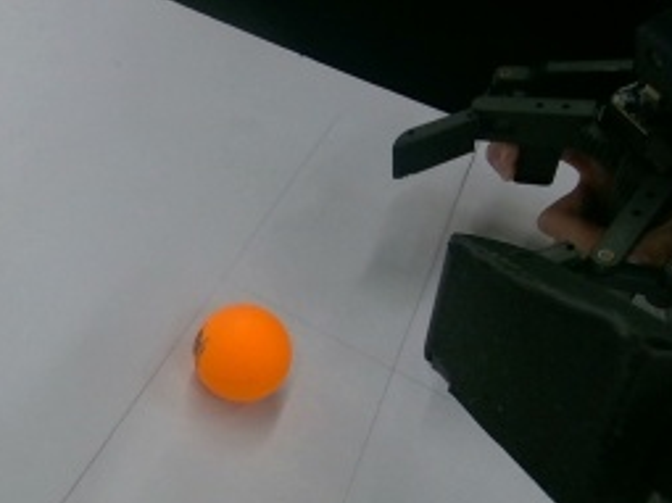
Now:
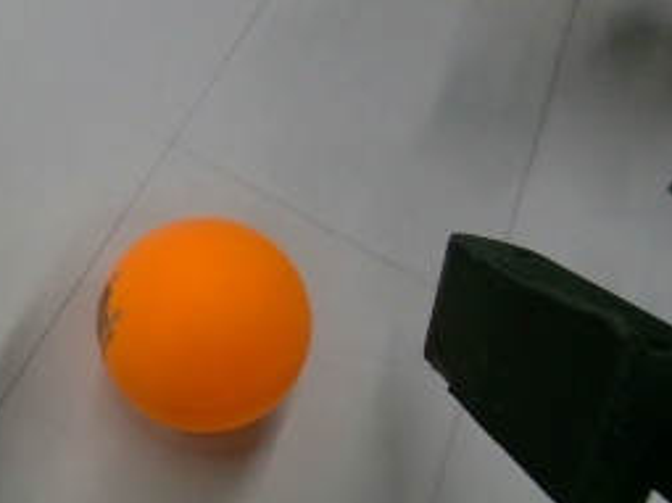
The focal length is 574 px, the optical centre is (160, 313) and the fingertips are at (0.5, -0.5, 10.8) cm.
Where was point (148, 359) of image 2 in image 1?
[220, 356]
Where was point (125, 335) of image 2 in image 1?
[210, 348]
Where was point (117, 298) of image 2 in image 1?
[207, 333]
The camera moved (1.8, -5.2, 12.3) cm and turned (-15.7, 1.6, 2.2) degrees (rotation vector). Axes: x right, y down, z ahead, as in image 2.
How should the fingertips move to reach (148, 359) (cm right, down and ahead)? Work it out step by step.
In image 1: (220, 356)
Lens distortion: small
Without the rotation = (220, 356) rotated by (15.7, -1.6, -2.2) degrees = (203, 195)
Disparity in y = 195 - 359 = -164 px
Pixels from centre = 195 - 313 = -118 px
Depth = (focal length · move down - pixels from centre · move ahead) / disparity = (574 · (-5.2) - (-118) · 12.3) / (-164) = (-2984.8 - (-1451.4)) / (-164) = -1533.4 / (-164) = 9.4 cm
Right of the camera = (x - centre x) · depth / focal length = (148 - 160) · 9.4 / 574 = -0.2 cm
Down from the camera = (y - centre y) · depth / focal length = (359 - 313) · 9.4 / 574 = 0.8 cm
Offset = (right, down, depth) - fingertips = (-0.2, 0.8, 9.4) - (0.5, -0.5, 10.8) = (-0.7, 1.3, -1.4) cm
Between the fingers? yes
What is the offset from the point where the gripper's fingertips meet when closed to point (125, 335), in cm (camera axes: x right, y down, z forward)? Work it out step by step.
In image 1: (210, 348)
Lens distortion: small
Without the rotation = (210, 348) rotated by (15.7, -1.6, -2.2) degrees = (193, 187)
Disparity in y = 187 - 335 = -148 px
Pixels from centre = 187 - 313 = -126 px
Depth = (focal length · move down - pixels from centre · move ahead) / disparity = (574 · (-5.2) - (-126) · 12.3) / (-148) = (-2984.8 - (-1549.8)) / (-148) = -1435 / (-148) = 9.7 cm
Right of the camera = (x - centre x) · depth / focal length = (125 - 160) · 9.7 / 574 = -0.6 cm
Down from the camera = (y - centre y) · depth / focal length = (335 - 313) · 9.7 / 574 = 0.4 cm
Offset = (right, down, depth) - fingertips = (-0.6, 0.4, 9.7) - (0.5, -0.5, 10.8) = (-1.1, 0.9, -1.1) cm
Between the fingers? yes
